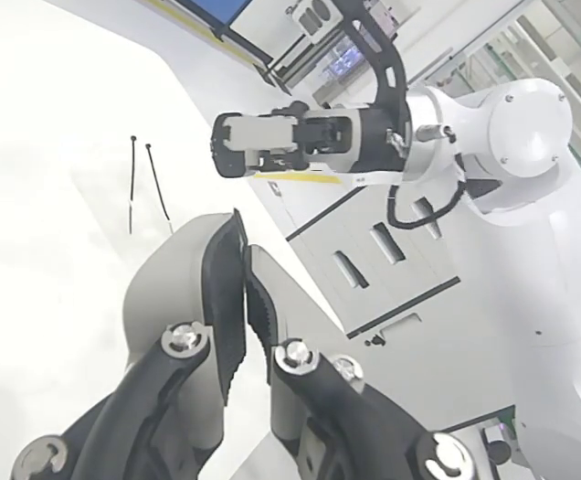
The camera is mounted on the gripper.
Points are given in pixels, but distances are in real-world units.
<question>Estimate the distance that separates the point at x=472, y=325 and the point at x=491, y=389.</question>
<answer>around 155 millimetres</answer>
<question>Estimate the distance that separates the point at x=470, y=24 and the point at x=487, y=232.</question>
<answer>around 3810 millimetres</answer>
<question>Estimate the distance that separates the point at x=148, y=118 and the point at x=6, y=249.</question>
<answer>around 317 millimetres</answer>
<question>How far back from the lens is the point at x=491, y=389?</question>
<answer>around 1015 millimetres</answer>
